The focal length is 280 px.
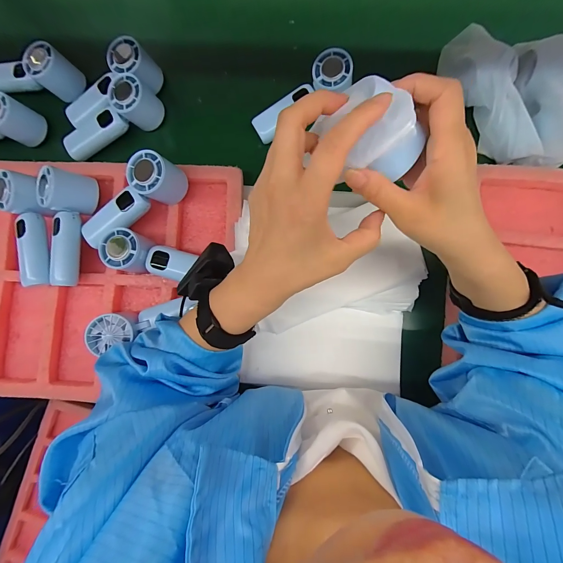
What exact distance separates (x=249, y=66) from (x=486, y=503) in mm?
564

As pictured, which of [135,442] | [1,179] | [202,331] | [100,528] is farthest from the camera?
[1,179]

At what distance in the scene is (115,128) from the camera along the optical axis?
41.3cm

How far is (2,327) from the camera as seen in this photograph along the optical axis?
39.1 cm

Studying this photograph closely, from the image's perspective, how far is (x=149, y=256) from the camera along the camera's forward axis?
36.5 centimetres

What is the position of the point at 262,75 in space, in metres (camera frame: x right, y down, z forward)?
(-0.030, -0.323, 0.442)

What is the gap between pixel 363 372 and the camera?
39.9 cm

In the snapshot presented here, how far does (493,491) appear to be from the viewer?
0.540 ft

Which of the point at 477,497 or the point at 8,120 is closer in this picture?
the point at 477,497

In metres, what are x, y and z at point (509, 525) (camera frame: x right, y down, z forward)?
(0.123, 0.132, 0.153)

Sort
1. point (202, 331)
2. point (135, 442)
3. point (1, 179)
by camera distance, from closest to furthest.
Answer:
point (135, 442) → point (202, 331) → point (1, 179)

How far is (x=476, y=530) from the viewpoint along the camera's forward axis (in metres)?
0.157

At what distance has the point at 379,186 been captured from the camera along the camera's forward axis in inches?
8.05

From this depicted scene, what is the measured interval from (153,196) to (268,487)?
343 mm

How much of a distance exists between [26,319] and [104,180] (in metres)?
0.234

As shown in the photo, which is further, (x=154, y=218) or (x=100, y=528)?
(x=154, y=218)

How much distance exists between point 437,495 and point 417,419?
0.101 meters

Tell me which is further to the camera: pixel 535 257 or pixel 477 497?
pixel 535 257

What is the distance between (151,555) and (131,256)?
29.7cm

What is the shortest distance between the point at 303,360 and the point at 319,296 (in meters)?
0.094

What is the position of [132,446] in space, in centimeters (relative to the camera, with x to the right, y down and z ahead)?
(-11.4, 12.7, 21.8)

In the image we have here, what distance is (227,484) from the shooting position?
0.602 feet

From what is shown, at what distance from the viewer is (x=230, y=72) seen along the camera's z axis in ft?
1.434
